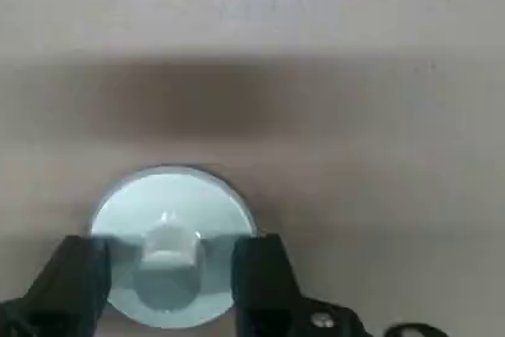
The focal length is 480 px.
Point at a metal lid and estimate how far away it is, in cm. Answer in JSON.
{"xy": [171, 212], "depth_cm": 16.4}
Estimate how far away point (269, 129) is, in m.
0.168
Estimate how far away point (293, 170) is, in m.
0.170
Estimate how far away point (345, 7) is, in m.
0.160
